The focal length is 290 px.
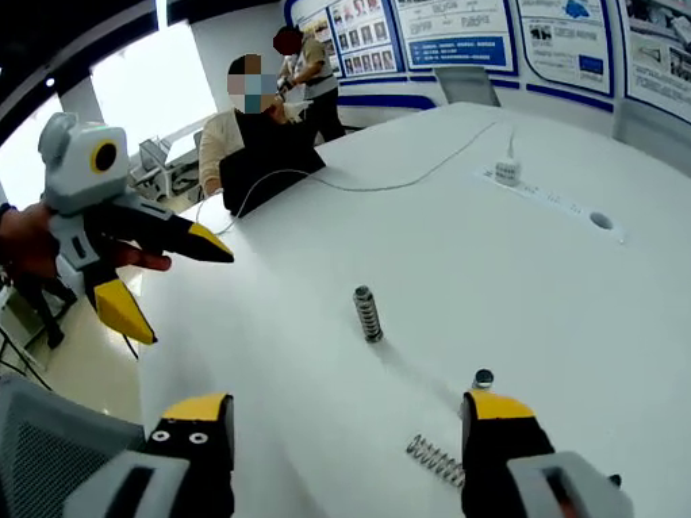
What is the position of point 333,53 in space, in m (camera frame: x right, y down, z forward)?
(-0.166, -2.670, 2.994)

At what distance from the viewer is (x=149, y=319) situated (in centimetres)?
33.1

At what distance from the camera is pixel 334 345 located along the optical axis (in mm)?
244

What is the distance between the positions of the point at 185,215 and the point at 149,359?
0.425 m

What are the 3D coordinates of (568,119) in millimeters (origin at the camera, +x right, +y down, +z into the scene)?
(1542, -977, 1341)

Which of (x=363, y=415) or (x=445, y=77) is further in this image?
(x=445, y=77)

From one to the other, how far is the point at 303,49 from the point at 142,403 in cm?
243.1

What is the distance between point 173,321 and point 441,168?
49.5cm

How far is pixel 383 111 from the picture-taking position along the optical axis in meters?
2.977

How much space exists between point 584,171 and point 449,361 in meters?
0.492

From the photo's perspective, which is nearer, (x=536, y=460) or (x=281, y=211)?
(x=536, y=460)

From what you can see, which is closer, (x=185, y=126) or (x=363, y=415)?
(x=363, y=415)

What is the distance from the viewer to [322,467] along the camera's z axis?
0.160 metres

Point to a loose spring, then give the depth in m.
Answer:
[437,460], 0.146 m

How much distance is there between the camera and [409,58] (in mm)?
2204

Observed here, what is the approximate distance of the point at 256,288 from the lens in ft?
1.084

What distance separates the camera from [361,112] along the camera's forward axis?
329.2cm

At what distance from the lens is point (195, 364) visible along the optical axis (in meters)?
0.255
